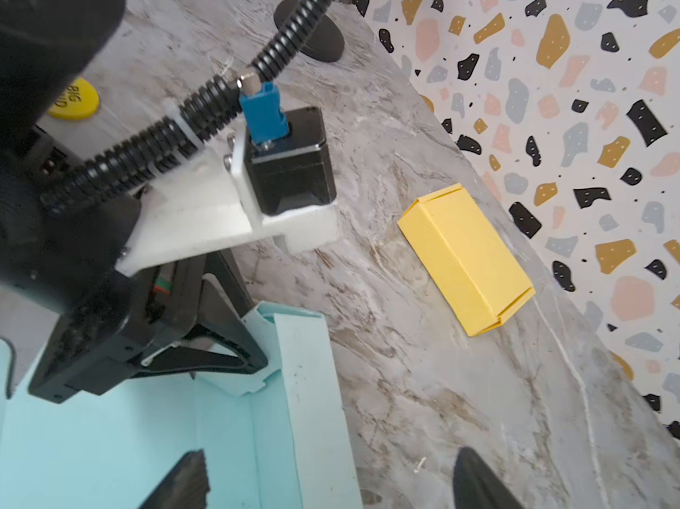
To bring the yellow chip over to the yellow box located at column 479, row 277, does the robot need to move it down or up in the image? down
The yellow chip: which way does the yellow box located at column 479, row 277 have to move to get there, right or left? left
